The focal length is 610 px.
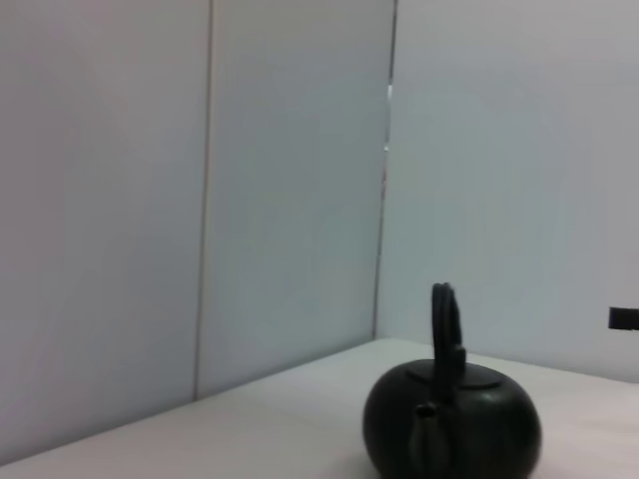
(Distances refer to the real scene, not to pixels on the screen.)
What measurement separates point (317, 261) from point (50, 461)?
41.6 cm

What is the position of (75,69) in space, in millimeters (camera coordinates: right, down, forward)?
(-191, -140, 496)

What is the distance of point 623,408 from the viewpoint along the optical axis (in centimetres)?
66.9

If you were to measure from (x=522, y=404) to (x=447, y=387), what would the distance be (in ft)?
0.185

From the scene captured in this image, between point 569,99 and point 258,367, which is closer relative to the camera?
point 258,367

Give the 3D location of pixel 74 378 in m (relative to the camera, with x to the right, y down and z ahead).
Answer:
(-0.203, 0.117, 0.523)

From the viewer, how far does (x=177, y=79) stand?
1.915 ft

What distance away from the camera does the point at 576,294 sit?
819 mm

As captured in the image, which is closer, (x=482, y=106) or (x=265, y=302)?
(x=265, y=302)

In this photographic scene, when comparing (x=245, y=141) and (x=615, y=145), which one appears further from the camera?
(x=615, y=145)

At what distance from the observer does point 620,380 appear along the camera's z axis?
0.793 metres

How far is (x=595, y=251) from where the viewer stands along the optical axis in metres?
0.805

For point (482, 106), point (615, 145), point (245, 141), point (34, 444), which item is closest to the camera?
point (34, 444)

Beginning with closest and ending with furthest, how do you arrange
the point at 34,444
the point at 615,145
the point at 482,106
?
the point at 34,444 < the point at 615,145 < the point at 482,106

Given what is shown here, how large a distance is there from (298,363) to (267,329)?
0.291 feet

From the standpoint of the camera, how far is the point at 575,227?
0.815 m

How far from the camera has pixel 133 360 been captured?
1.880ft

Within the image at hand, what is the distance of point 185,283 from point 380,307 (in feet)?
1.413

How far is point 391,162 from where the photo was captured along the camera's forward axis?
0.950m

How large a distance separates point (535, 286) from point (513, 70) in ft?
0.986

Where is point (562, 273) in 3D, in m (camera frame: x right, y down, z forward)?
(0.337, 0.043, 0.827)

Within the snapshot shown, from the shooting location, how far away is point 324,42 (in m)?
0.779

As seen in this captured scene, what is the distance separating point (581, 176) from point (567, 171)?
0.019 metres
